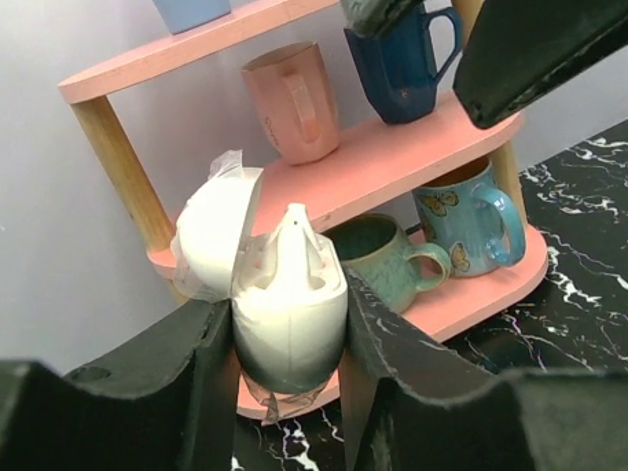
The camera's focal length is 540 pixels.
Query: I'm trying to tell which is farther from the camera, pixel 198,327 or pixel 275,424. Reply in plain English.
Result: pixel 275,424
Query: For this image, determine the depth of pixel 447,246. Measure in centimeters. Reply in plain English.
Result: Roughly 56.4cm from the viewpoint.
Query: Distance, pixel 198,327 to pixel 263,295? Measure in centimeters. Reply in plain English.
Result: Straight line: 1.3cm.
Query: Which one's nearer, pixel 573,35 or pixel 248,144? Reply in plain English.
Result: The closer one is pixel 573,35.
